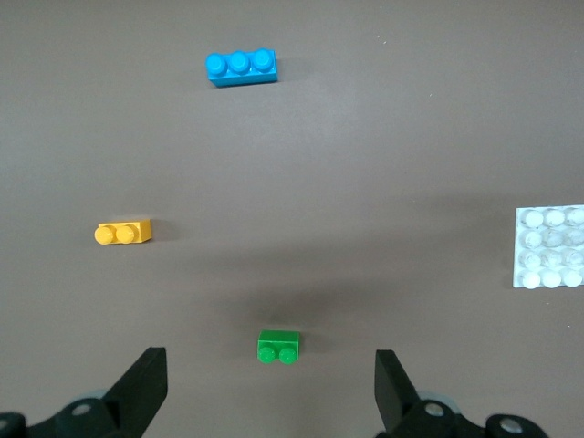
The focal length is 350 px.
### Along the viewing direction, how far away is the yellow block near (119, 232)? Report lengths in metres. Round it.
0.51 m

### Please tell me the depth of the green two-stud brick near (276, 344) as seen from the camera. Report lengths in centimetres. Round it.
54 cm

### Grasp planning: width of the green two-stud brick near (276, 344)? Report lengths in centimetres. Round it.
4 cm

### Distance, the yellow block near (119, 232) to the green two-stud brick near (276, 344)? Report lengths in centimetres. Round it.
28 cm

